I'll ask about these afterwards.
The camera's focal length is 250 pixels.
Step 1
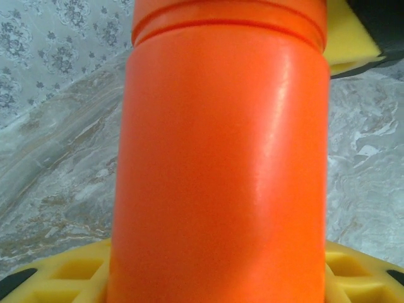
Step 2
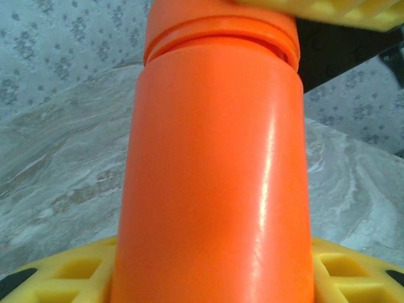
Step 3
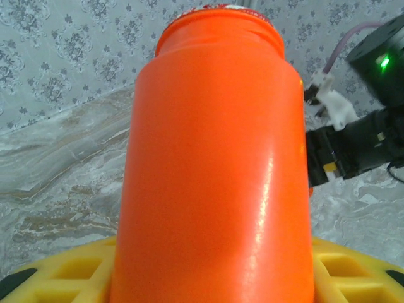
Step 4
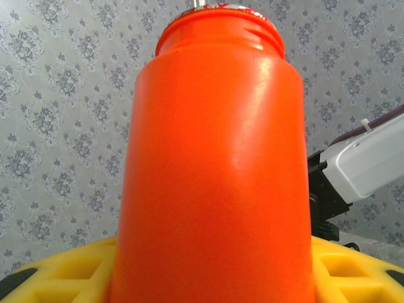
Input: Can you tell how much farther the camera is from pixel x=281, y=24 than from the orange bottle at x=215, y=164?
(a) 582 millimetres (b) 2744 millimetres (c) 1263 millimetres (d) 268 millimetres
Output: a
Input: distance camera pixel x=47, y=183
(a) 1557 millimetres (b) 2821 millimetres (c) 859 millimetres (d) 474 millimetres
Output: d
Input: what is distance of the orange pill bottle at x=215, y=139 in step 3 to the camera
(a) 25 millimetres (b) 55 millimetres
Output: b
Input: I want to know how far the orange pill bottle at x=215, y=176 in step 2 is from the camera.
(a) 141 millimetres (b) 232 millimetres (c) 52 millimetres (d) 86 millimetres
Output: c
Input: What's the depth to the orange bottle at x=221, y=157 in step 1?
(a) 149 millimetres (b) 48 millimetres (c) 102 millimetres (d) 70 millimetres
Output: b
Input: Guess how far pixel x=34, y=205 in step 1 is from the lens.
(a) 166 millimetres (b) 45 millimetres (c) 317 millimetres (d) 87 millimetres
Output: c
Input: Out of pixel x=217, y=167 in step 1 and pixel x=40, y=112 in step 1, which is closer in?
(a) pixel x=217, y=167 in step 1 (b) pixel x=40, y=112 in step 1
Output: a
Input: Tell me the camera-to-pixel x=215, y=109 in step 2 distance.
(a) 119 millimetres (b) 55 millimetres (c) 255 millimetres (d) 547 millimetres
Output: b
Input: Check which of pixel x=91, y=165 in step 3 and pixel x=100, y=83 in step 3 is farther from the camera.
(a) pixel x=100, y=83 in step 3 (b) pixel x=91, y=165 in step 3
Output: a
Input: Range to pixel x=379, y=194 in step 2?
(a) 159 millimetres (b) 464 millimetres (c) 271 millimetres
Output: b
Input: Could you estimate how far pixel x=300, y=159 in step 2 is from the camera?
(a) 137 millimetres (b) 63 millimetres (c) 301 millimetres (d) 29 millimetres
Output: b
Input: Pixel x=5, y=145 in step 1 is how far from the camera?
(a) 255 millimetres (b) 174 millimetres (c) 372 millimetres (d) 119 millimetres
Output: c
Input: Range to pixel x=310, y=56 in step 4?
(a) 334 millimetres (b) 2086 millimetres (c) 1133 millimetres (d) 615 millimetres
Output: d
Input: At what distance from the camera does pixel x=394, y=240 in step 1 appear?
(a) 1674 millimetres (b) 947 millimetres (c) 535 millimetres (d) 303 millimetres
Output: d
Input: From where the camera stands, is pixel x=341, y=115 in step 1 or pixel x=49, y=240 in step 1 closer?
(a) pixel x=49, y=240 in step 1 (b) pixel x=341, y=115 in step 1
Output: a
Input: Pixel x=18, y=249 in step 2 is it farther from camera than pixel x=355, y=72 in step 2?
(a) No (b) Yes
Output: a
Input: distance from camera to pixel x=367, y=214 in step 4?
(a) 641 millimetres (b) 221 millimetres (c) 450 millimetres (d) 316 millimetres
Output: a
